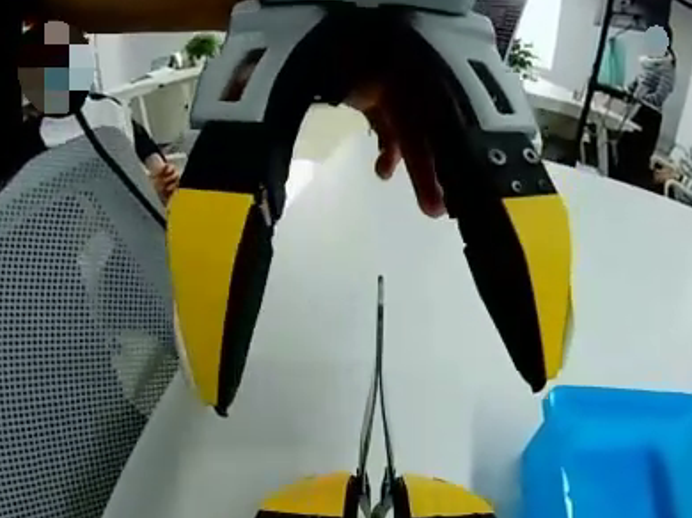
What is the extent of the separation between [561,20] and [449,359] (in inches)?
174.36

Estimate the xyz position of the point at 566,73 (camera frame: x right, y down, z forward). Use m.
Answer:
(2.308, -2.127, 3.221)

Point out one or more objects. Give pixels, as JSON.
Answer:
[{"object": "tweezers", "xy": [380, 391]}]

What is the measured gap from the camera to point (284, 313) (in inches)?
10.55

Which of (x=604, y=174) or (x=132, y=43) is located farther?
(x=132, y=43)

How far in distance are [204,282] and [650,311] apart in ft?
1.24

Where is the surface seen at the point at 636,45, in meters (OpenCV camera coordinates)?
(1.283, -1.069, 1.137)

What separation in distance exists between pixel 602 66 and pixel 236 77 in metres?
1.93

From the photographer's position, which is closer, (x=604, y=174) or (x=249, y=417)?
(x=249, y=417)

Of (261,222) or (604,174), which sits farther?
(604,174)

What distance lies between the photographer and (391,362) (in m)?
0.23

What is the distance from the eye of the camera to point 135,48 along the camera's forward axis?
11.062 feet

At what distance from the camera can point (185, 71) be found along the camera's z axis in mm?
2751

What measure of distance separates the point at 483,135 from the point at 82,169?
231 millimetres

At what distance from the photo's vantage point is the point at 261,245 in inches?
3.45

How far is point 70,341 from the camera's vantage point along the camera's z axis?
176mm

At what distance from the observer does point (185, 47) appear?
304.8 cm

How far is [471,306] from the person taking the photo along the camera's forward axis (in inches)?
10.88
